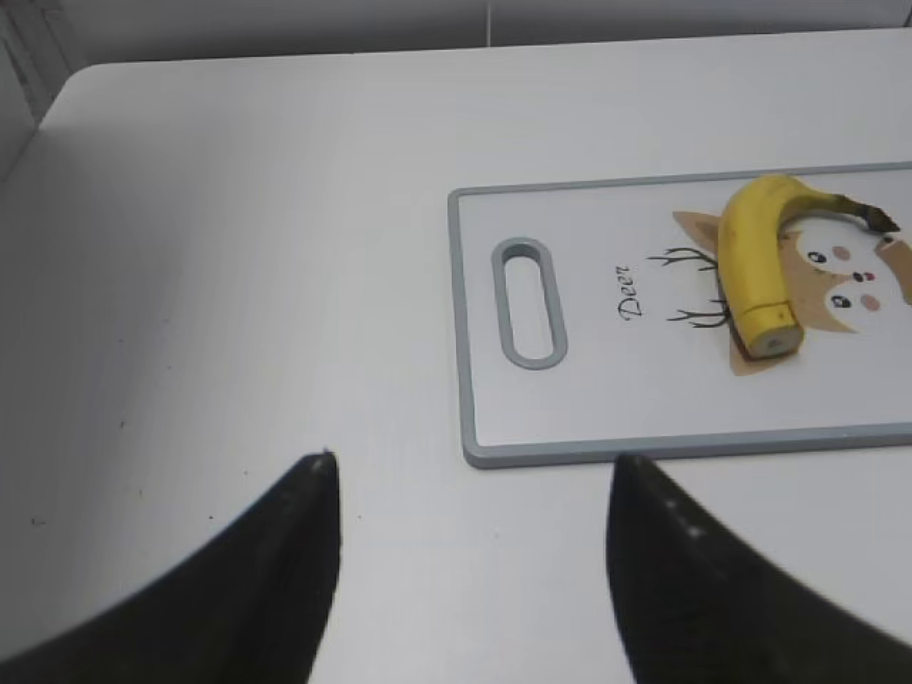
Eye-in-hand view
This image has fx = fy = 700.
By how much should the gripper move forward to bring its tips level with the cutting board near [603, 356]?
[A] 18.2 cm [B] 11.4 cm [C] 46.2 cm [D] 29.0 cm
D
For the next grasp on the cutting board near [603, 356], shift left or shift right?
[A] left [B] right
B
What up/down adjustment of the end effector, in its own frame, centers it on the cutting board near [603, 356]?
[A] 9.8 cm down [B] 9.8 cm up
A
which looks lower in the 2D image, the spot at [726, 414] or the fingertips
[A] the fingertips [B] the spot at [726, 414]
A
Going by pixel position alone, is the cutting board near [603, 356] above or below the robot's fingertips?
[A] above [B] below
A
